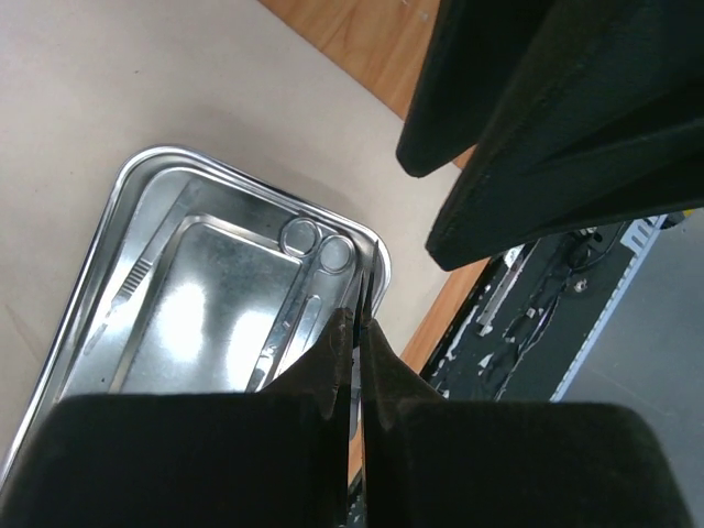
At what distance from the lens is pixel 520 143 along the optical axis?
0.247ft

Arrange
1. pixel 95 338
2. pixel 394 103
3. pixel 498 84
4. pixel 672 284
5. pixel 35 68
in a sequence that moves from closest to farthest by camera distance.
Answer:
pixel 498 84 < pixel 35 68 < pixel 95 338 < pixel 394 103 < pixel 672 284

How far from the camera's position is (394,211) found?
30.4 cm

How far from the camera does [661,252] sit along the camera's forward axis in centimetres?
39.4

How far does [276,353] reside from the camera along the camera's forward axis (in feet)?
0.970

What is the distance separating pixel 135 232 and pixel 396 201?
0.169 meters

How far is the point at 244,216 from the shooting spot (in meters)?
0.274

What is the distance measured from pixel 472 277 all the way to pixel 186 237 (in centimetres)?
21.0

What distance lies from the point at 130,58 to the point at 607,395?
0.464 m

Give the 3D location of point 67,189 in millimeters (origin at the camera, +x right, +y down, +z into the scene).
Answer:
(-165, -44, 241)

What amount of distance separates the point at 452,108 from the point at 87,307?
24.2 cm

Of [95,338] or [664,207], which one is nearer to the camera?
[664,207]

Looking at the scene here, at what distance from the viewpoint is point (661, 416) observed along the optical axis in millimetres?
428

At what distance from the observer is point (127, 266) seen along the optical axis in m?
0.258

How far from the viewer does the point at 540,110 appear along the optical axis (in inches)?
2.65

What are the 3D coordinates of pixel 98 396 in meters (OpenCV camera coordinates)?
(-0.021, 0.010, 0.034)

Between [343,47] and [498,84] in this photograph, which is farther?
[343,47]

